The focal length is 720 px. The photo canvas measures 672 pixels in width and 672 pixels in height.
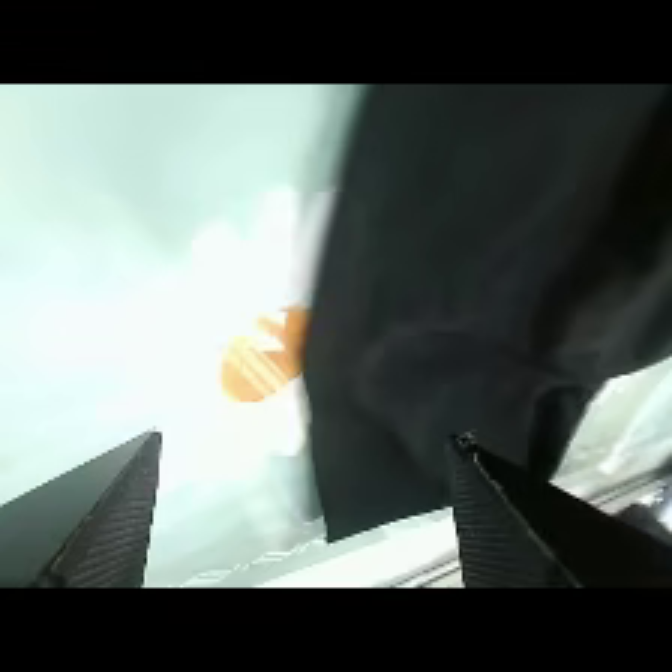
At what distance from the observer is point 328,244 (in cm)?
22.7

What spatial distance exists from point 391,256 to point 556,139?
83 mm

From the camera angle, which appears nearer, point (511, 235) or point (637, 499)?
point (511, 235)

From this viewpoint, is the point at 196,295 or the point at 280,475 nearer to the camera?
the point at 196,295

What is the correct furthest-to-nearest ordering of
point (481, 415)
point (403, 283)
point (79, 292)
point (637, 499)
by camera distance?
point (637, 499) → point (481, 415) → point (403, 283) → point (79, 292)

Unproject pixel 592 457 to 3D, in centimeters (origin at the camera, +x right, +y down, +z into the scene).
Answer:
(21.3, 8.4, 54.9)

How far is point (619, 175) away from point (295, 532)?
0.703ft

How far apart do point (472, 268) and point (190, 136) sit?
148 millimetres

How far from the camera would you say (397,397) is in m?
0.309

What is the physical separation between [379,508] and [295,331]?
155 mm

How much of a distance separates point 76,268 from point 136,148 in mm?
33

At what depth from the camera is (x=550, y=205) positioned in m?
0.297

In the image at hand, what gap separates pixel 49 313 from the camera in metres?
0.177

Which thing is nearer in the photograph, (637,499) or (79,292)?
(79,292)

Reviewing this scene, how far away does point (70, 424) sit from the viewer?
0.203 meters

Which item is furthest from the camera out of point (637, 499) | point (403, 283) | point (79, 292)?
point (637, 499)

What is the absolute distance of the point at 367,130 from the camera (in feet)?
0.688

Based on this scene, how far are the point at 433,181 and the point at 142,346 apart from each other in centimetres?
11.1

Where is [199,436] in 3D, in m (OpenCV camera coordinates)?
(-0.038, 0.030, 0.241)

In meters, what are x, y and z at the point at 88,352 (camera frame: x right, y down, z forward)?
(-0.060, 0.001, 0.191)

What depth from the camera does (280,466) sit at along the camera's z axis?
11.15 inches

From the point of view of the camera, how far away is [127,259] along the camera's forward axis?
0.182 meters

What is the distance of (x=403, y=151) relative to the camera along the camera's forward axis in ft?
0.735
